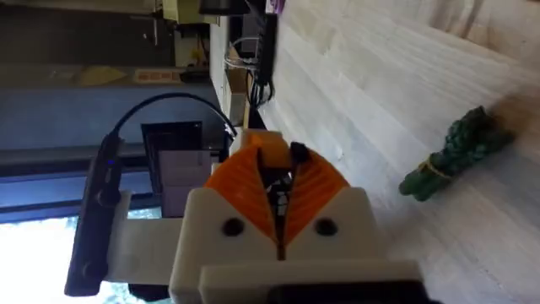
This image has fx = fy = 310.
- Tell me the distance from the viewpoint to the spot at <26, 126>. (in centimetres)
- around 229 centimeters
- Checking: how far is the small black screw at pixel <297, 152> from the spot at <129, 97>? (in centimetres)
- around 247 centimeters
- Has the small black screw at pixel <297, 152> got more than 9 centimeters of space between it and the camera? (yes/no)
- yes
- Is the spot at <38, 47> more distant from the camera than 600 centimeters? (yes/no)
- no
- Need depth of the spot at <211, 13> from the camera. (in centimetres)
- around 150 centimeters
